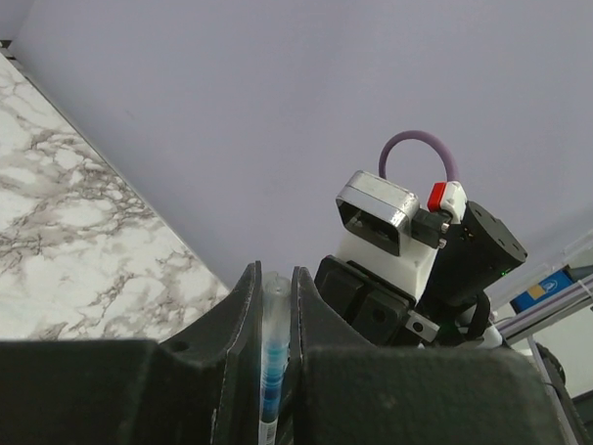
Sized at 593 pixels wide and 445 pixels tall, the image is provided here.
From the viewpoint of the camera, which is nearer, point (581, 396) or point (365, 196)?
point (365, 196)

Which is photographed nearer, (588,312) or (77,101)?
(77,101)

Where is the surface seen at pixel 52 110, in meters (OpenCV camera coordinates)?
(-0.454, -0.209, 0.710)

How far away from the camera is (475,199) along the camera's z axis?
2.332ft

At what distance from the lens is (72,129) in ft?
2.361

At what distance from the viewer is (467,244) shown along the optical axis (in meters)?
0.261

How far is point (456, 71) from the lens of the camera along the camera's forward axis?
0.635 m

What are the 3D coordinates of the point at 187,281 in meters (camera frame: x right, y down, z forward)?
(-0.200, 0.108, 0.700)

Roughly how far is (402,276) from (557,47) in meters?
0.596

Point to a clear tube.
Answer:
[272,361]

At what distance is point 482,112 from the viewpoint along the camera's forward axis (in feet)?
2.141

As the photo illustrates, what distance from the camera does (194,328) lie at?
88 mm

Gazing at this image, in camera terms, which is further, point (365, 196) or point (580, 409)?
point (580, 409)

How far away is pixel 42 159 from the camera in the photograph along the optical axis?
2.036ft

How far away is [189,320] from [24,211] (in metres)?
0.293

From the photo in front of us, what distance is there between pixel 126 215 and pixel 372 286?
58.3cm

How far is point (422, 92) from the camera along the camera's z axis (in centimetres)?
65.5

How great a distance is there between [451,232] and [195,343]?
23.2 centimetres
